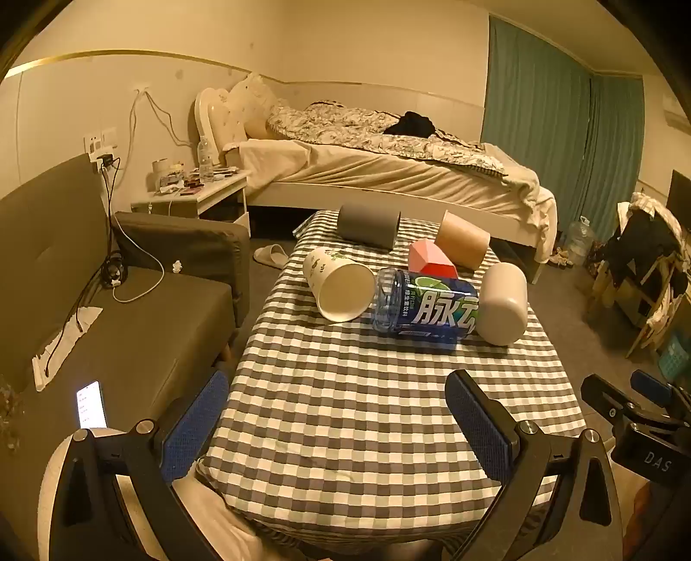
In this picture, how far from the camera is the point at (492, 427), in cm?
The point at (492, 427) sits about 6.7 cm away.
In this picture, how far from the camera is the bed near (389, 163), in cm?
The bed near (389, 163) sits about 117.3 cm away.
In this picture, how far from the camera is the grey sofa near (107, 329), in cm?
The grey sofa near (107, 329) sits about 49.7 cm away.
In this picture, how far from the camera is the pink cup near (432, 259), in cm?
The pink cup near (432, 259) sits about 31.3 cm away.
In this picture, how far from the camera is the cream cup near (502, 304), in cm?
The cream cup near (502, 304) sits about 25.3 cm away.
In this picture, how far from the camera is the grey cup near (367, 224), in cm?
The grey cup near (367, 224) sits about 42.4 cm away.
